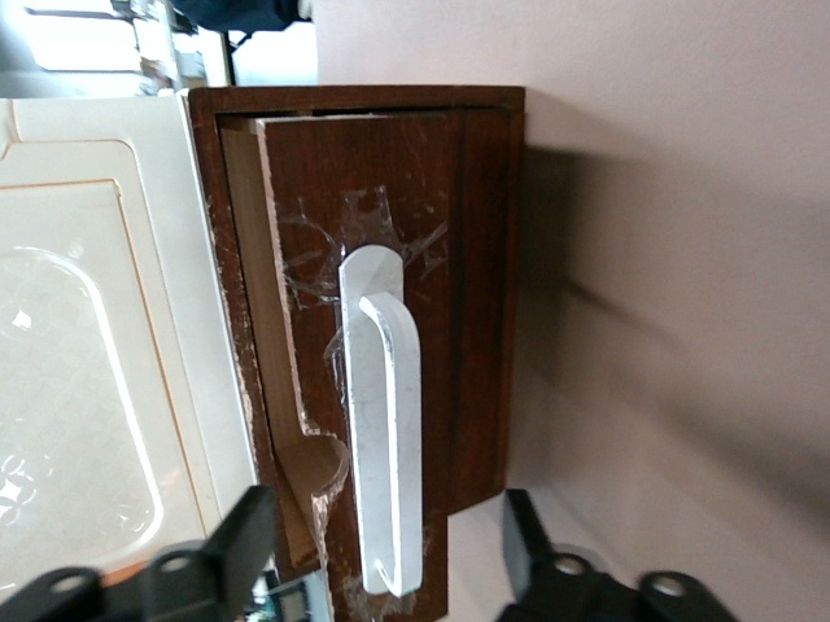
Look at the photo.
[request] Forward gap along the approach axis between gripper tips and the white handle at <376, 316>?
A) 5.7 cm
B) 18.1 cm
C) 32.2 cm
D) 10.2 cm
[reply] A
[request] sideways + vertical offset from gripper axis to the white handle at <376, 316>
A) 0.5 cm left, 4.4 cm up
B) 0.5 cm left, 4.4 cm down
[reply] A
